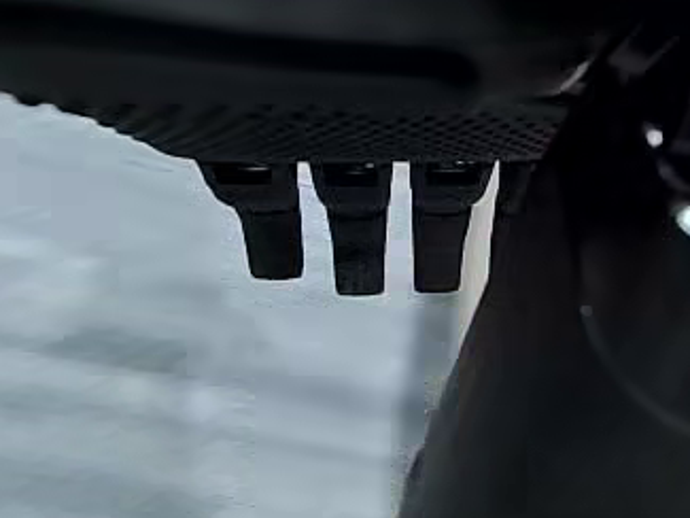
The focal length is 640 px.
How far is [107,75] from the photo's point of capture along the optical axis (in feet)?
0.209

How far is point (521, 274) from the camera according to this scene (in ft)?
0.199

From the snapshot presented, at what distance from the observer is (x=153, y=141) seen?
3.41 inches

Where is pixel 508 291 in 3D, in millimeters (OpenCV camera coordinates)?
(16, 3, 62)

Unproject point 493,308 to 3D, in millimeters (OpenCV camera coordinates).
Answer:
(15, 5, 65)

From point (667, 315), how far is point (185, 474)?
23.96 inches

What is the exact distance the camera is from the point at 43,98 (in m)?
0.070

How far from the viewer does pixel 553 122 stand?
6.7cm

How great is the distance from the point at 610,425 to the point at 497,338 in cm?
1.4

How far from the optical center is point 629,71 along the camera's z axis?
5.2cm

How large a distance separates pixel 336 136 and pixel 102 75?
27 mm

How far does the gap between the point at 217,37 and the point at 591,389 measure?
1.75 inches

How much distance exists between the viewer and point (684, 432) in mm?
51

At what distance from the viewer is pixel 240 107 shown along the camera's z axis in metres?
0.071

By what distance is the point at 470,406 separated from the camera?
0.068 m

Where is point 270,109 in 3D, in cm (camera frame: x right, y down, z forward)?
(-0.8, -1.6, 7.1)
